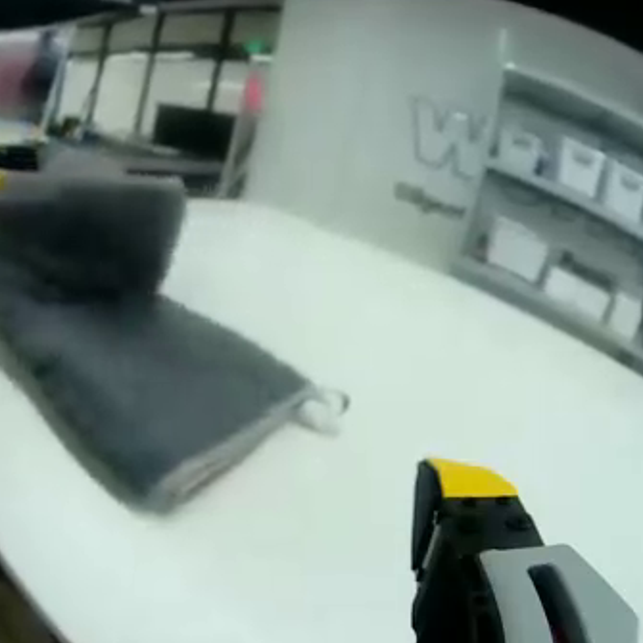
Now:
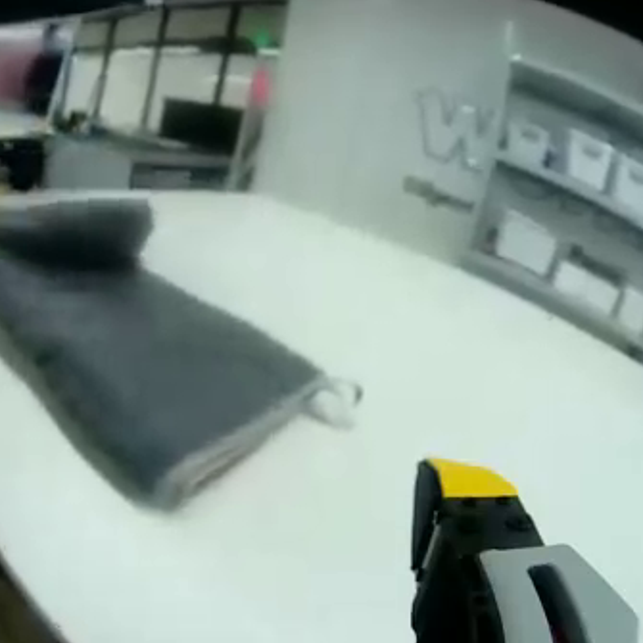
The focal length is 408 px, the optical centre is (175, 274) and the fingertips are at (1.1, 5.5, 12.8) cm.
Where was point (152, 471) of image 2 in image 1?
[147, 476]
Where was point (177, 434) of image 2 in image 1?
[173, 441]
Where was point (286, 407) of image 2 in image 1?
[275, 416]
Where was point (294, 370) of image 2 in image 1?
[283, 380]
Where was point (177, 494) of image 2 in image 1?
[170, 499]
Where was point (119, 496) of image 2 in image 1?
[114, 500]
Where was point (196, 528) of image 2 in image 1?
[190, 532]
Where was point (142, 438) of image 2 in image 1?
[139, 444]
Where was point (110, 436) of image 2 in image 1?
[106, 443]
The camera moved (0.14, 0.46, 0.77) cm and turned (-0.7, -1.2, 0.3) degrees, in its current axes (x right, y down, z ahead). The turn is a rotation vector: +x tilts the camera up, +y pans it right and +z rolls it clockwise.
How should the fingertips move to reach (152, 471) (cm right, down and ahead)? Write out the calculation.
In image 1: (147, 476)
Lens distortion: too large to triangulate
Estimated depth ≈ 18.9 cm
Right of the camera ≈ -1.2 cm
Down from the camera ≈ 9.9 cm
From the fingertips = (right, down, depth) − fingertips = (-1.2, 9.9, 18.9) − (1.1, 5.5, 12.8) = (-2.3, 4.4, 6.1) cm
Between the fingers? no
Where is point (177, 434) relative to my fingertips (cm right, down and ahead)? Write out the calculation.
In image 1: (173, 441)
Lens distortion: small
Without the rotation = (173, 441) rotated by (0.7, 1.2, -0.3) degrees = (182, 435)
Parallax in x = 182 − 177 = 5 px, too small to triangulate
Estimated depth ≈ 20.7 cm
Right of the camera ≈ 0.1 cm
Down from the camera ≈ 8.6 cm
From the fingertips = (right, down, depth) − fingertips = (0.1, 8.6, 20.7) − (1.1, 5.5, 12.8) = (-1.0, 3.1, 7.9) cm
Between the fingers? no
